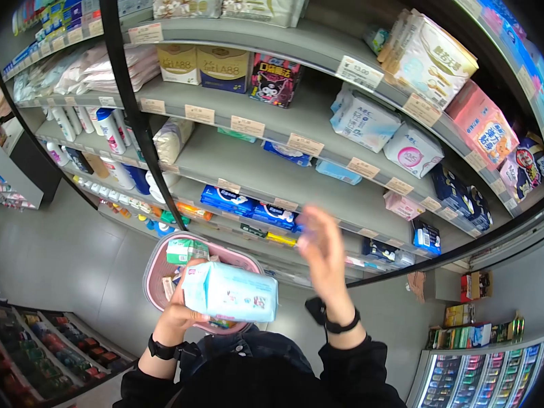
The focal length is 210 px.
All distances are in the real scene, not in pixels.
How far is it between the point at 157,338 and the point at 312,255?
31.0 cm

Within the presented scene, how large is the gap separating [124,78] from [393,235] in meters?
0.721

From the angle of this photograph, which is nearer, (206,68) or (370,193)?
(206,68)

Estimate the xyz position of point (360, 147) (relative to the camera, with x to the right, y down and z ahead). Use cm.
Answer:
(16.1, -10.5, 34.9)

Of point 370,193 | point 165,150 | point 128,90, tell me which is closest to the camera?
point 128,90

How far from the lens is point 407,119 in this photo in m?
0.306

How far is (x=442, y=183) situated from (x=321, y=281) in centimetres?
34.2

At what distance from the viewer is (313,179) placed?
1.826ft

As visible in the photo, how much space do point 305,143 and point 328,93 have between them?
0.658 ft

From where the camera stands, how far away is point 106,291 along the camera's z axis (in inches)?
41.63

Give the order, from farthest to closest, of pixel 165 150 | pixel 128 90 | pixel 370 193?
pixel 370 193 > pixel 165 150 > pixel 128 90

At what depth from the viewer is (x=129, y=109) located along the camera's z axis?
290 mm

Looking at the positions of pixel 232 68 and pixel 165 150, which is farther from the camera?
pixel 165 150

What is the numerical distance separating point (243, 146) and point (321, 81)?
10.58 inches

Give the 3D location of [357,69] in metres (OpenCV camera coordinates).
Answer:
(0.101, -0.157, 0.191)

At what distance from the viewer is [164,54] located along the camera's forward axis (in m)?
0.281

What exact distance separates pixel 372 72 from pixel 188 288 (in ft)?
1.240

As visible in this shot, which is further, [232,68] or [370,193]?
[370,193]

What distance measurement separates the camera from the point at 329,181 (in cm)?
56.1

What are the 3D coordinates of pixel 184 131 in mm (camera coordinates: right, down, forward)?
(-218, -187, 474)

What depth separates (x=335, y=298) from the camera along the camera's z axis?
282 mm

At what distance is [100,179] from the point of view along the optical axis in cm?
69.9

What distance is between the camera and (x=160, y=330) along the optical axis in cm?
27.4
